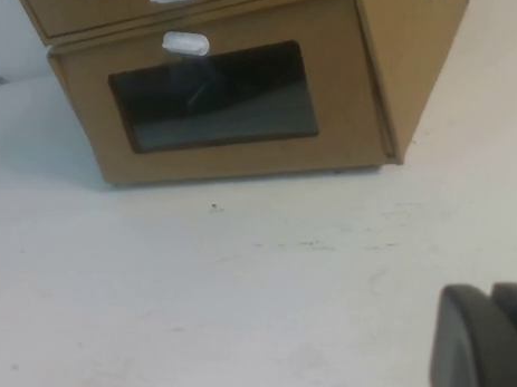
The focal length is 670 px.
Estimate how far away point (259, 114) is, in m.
0.532
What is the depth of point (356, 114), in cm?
49.2
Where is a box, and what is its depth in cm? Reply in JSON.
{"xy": [306, 79], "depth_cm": 49.5}
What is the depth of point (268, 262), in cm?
46.8
